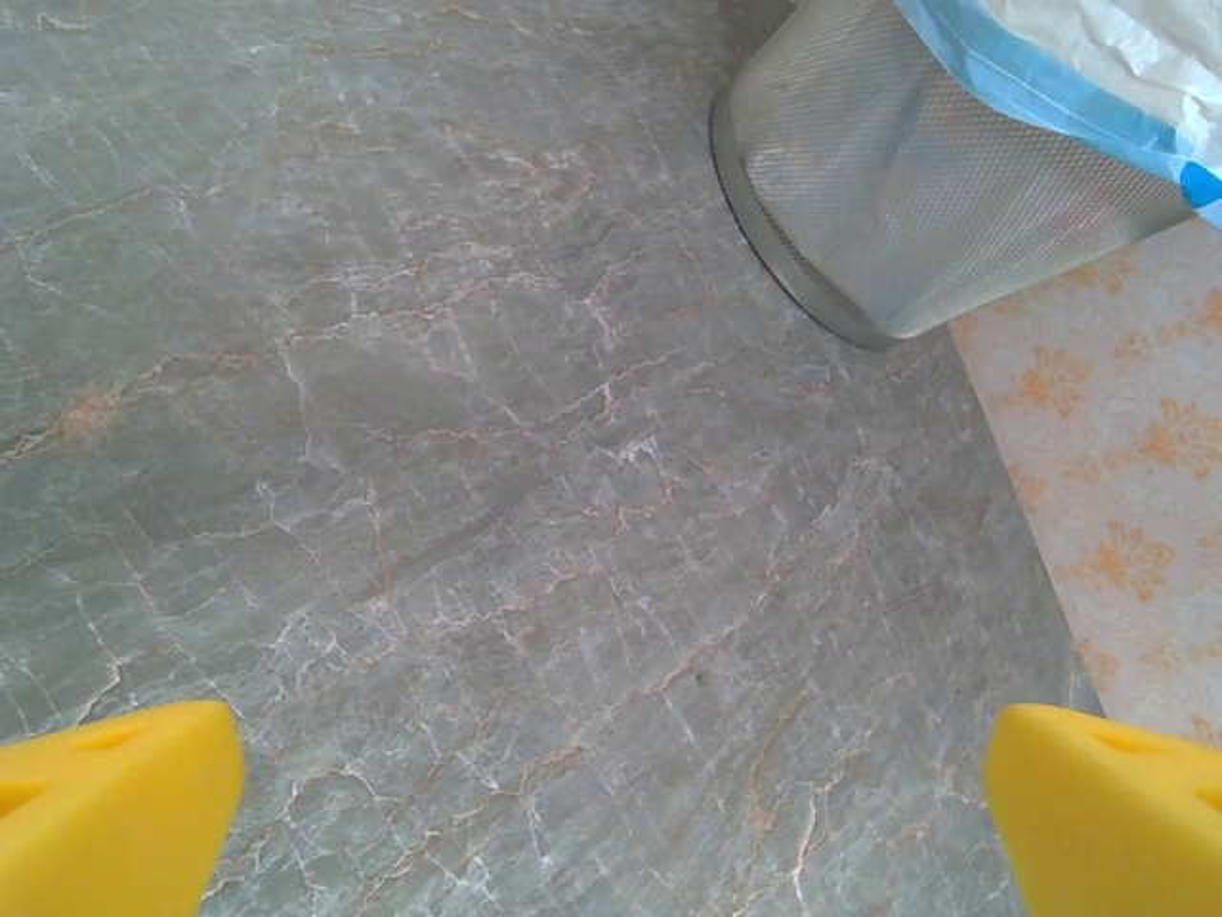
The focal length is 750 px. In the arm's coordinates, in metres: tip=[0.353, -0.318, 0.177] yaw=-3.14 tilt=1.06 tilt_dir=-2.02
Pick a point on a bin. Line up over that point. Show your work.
Bin: at (898, 201)
Where the gripper would land: (266, 784)
Gap right in the image ≈ 0.243 m
Gap up in the image ≈ 0.286 m
Image right, in the arm's axes = (cos(yaw), sin(yaw)) = (cos(-3.14), sin(-3.14)) = (-1.000, -0.002)
Image up, in the arm's axes = (-sin(yaw), cos(yaw)) = (0.002, -1.000)
Move = gap right · image right + gap up · image up = 0.243 · (-1.000, -0.002) + 0.286 · (0.002, -1.000) = (-0.242, -0.286) m
New position = tip + move = (0.353, -0.318) + (-0.242, -0.286) = (0.111, -0.604) m
Length of the move = √((-0.242)² + (-0.286)²) = 0.375 m
Lined up before moving (within 0.02 m)? 0.375 ≥ 0.02, so no
